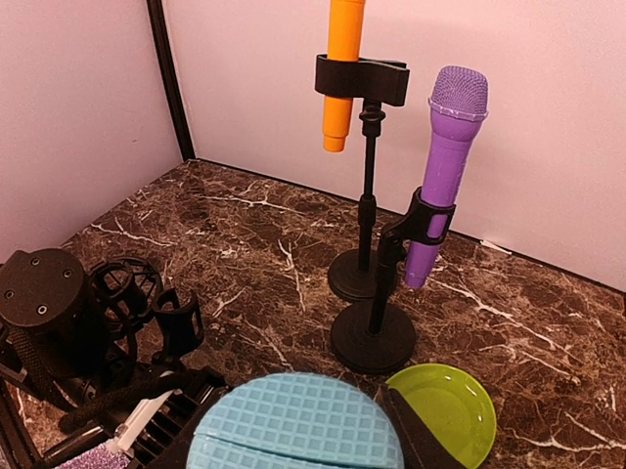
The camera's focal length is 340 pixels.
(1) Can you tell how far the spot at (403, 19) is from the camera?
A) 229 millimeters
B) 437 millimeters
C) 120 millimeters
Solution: B
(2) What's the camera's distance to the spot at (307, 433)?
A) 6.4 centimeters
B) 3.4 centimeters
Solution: A
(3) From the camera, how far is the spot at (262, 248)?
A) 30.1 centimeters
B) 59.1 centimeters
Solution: B
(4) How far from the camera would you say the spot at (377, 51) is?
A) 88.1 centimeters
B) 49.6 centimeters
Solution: B
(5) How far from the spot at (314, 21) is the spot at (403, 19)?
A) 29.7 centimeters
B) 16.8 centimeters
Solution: B
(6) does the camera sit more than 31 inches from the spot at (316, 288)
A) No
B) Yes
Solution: A
